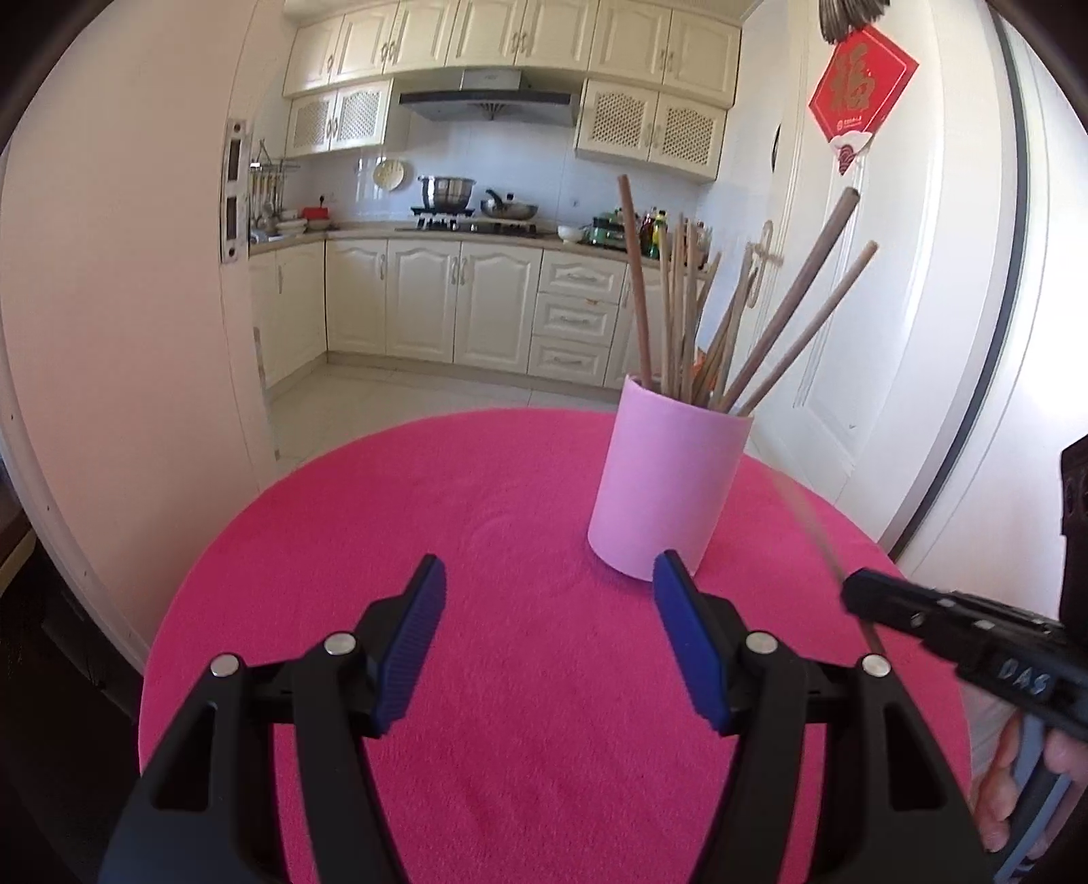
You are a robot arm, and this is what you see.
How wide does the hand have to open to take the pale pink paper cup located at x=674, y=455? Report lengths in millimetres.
73 millimetres.
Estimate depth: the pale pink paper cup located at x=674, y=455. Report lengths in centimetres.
20.4 centimetres.
